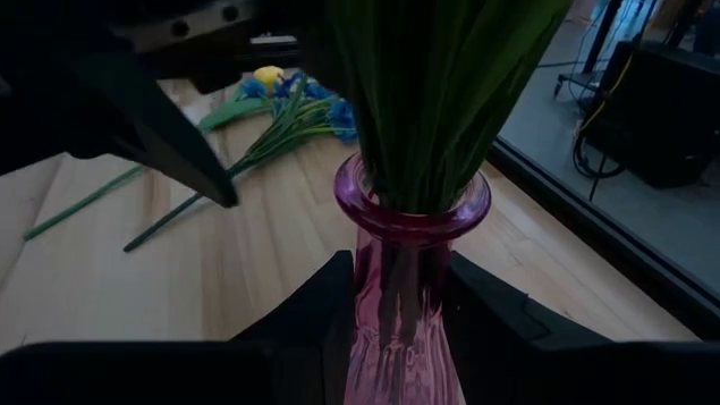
The range from the camera to the surface at (126, 26) is 0.132 m.
For the surface at (108, 72) versus the surface at (629, 233), closer to the camera is the surface at (108, 72).
Between the surface at (256, 119) and the surface at (666, 52), the distance is 1.979 m.
The distance between the lens and the surface at (175, 34) is 0.146 m.
Relative to the camera, the surface at (696, 231) sits at a depth of 1.466 m.
How much farther the surface at (666, 52) is than the surface at (256, 119) from the camera: 1.201 m.
